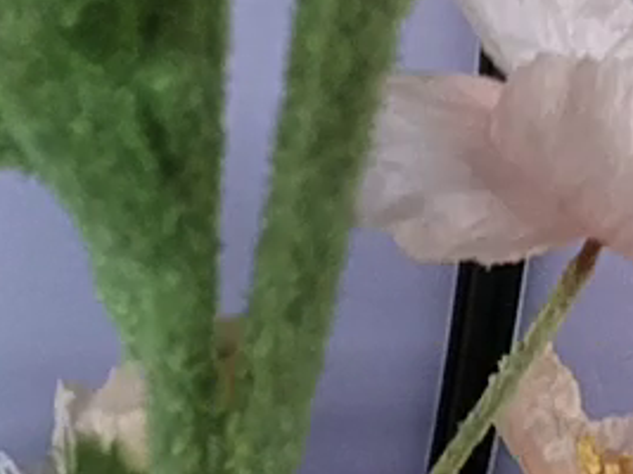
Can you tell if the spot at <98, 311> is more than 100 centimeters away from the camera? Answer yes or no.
no

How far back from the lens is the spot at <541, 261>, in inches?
17.8 inches

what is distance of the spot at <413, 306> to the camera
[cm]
49.0 centimeters

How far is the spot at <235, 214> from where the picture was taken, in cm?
44.3 centimeters

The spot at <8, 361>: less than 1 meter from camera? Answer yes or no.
yes

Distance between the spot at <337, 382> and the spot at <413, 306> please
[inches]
2.6 inches

